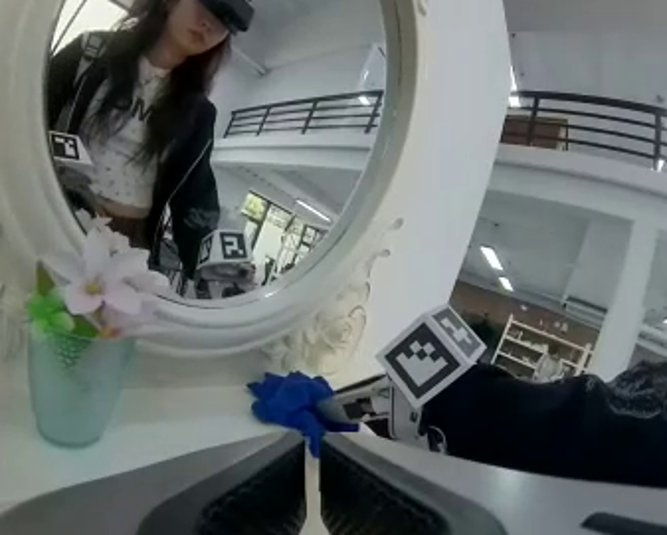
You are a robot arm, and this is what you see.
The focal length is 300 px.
- How far would I have to move to get from the surface at <547, 349> to the surface at <521, 137> in a straight line, in m? Just the number.
= 4.031
- How far is the surface at <571, 242> from me, looking through this camera, in m? Just the number.
= 3.136
- How far away does the surface at <117, 290> sit from the point where this was shot, in m? Just the number.
= 0.165
- Checking: how far is the surface at <282, 413> from my camera right now, in m? Just the number.
= 0.337
- How much distance separates the camera from the surface at <428, 42>, in m? Just the number.
= 0.443
- camera to the surface at <521, 137> distance pls
Report lengths in m. Just the number.
= 2.778
- What is the distance between the surface at <571, 242> and the surface at <428, 42>, measured point to point, in m? Just the number.
= 3.846
- Need depth of the surface at <547, 349> from the camera. Report lengths in m. Just the number.
= 4.781
